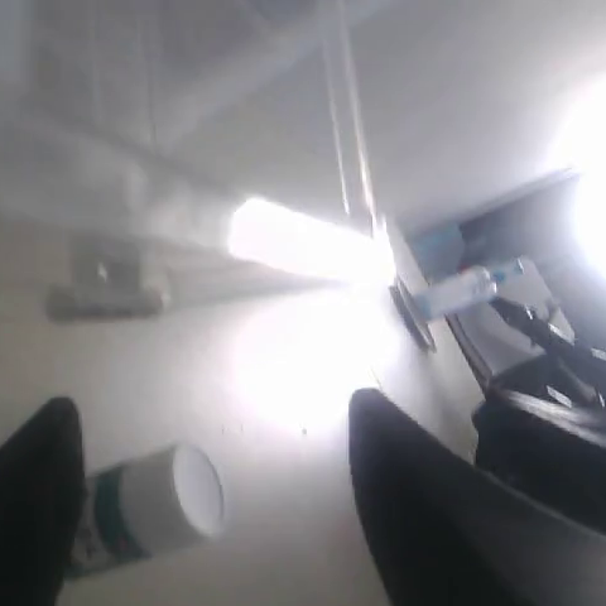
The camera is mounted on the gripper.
To line the gripper up with the bottle at pixel (150, 504) in its own frame, it must move 7.1 centimetres down.
Depth-wise, along the approach, the bottle at pixel (150, 504) lies in front of the fingers by 6.5 centimetres.
To line up with the bottle at pixel (150, 504), the gripper must shift left.
